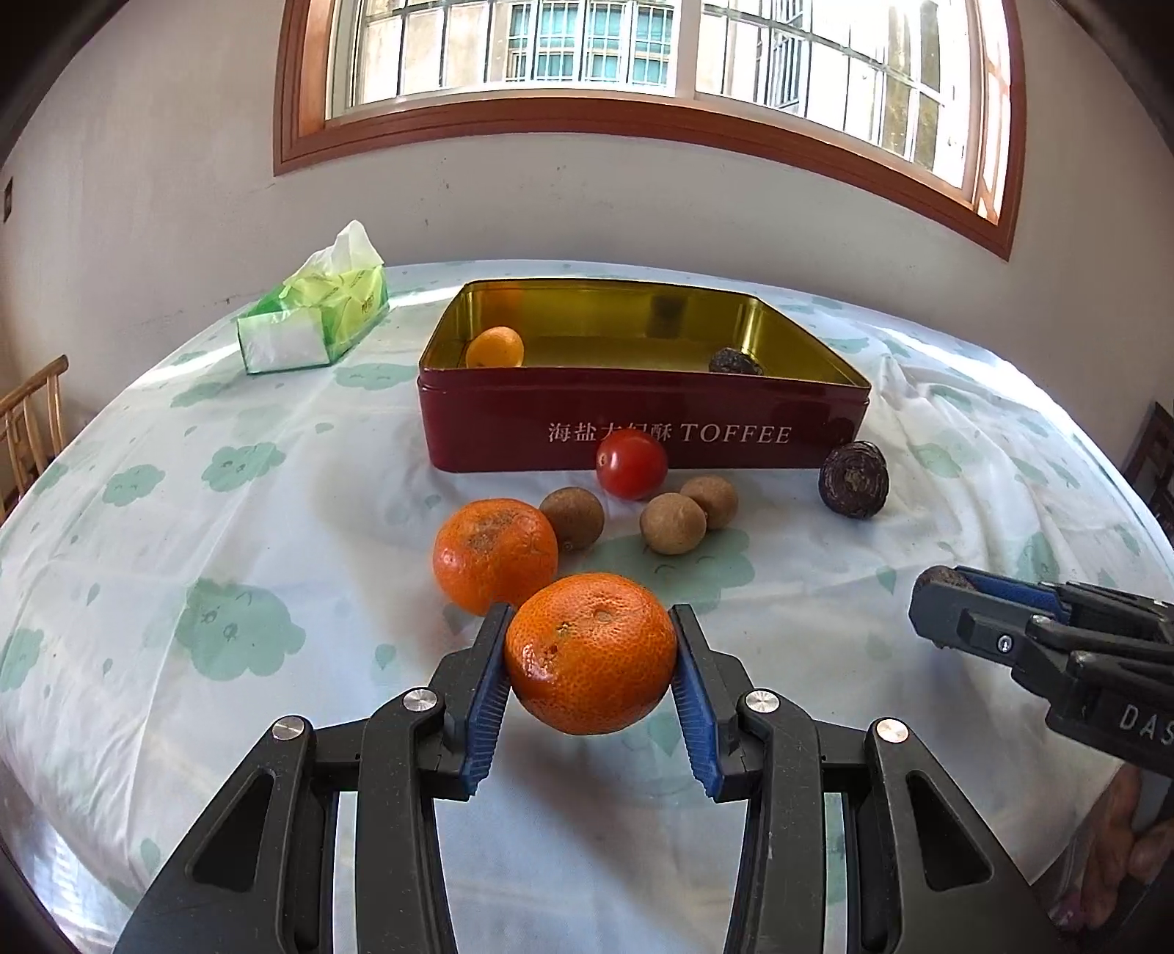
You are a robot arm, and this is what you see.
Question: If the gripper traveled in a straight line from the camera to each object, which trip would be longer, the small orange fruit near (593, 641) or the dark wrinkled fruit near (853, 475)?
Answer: the dark wrinkled fruit

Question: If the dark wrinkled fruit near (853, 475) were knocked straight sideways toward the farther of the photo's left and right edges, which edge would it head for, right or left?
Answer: left

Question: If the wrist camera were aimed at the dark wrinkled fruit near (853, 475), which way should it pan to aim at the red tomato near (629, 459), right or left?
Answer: left

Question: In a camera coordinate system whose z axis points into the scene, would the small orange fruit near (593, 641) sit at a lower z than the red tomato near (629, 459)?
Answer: yes

